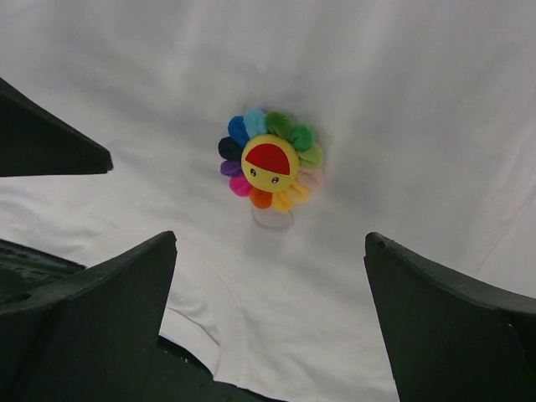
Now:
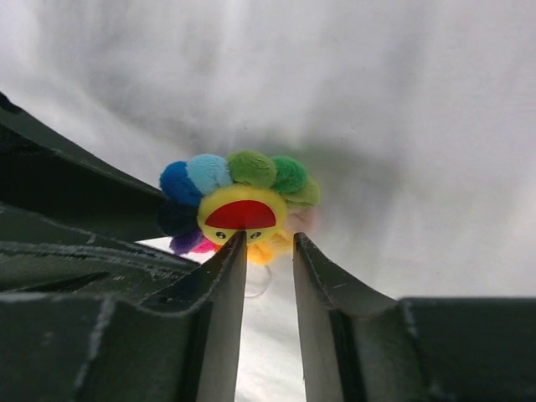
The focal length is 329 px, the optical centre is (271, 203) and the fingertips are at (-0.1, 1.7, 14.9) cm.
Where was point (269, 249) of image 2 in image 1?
[288, 199]
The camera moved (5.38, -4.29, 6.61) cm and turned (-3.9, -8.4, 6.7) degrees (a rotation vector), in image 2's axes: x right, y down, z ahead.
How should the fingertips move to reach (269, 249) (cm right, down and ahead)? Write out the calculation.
Match in image 1: (288, 199)
Lens distortion: small
Corrected for the turn = (288, 199) rotated by (3.9, 8.4, -6.7) degrees = (335, 171)
Parallax in y = 171 - 249 = -78 px
Pixels from centre = 171 - 203 = -32 px
Depth = (focal length × move down - pixels from centre × move ahead) / parallax = (329 × (-4.29) - (-32) × 6.61) / (-78) = (-1411.41 - (-211.52)) / (-78) = -1199.89 / (-78) = 15.4 cm
Right of the camera = (x - centre x) × depth / focal length = (269 - 271) × 15.4 / 329 = -0.1 cm
Down from the camera = (y - centre y) × depth / focal length = (249 - 203) × 15.4 / 329 = 2.2 cm
From the fingertips = (right, down, depth) - fingertips = (-0.1, 2.2, 15.4) - (-0.1, 1.7, 14.9) = (0.0, 0.5, 0.5) cm
Between the fingers? yes
